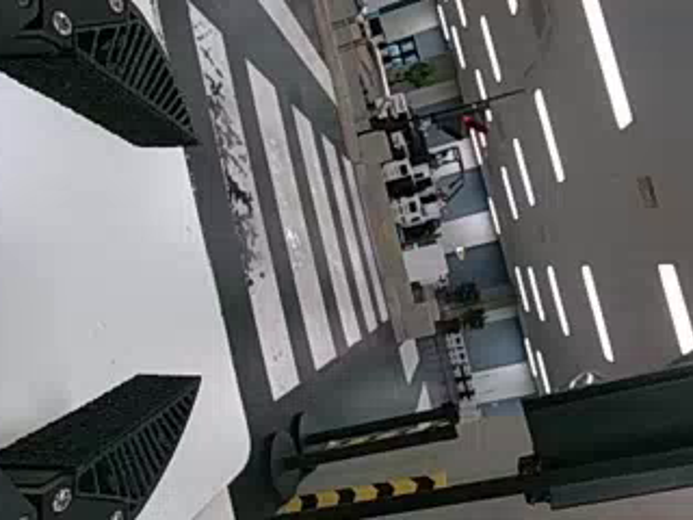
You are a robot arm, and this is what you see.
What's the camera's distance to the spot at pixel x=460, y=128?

256.6 in or so.

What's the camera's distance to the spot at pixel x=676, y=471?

The depth is 51.7 in.

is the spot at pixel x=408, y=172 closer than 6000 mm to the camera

no

